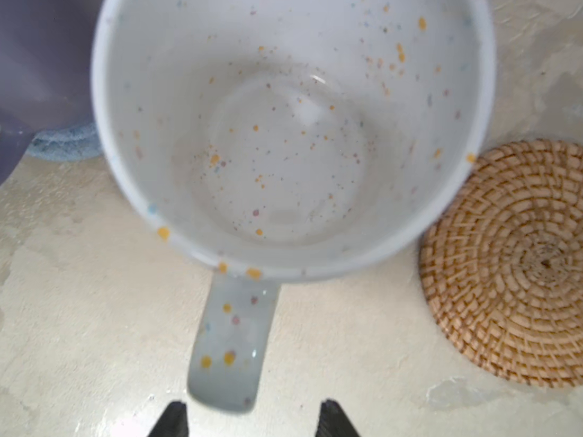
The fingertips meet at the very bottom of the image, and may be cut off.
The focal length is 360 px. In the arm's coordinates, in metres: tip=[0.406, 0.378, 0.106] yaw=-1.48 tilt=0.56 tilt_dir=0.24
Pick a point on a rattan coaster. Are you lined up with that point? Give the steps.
Rattan coaster: pixel (543, 262)
Going straight down, the gripper lands at: (264, 346)
Error right in the picture ≈ 0.131 m
Error up in the picture ≈ 0.038 m
Picture right, in the arm's axes = (cos(yaw), sin(yaw)) = (cos(-1.48), sin(-1.48)) = (0.091, -0.996)
Picture up, in the arm's axes = (-sin(yaw), cos(yaw)) = (0.996, 0.091)
Move = error right · picture right + error up · picture up = 0.131 · (0.091, -0.996) + 0.038 · (0.996, 0.091) = (0.050, -0.127) m
Goal = tip + move = (0.406, 0.378) + (0.050, -0.127) = (0.456, 0.251) m
Length of the move = √(0.050² + (-0.127)²) = 0.136 m
Lined up (within 0.02 m)? 0.136 ≥ 0.02, so no
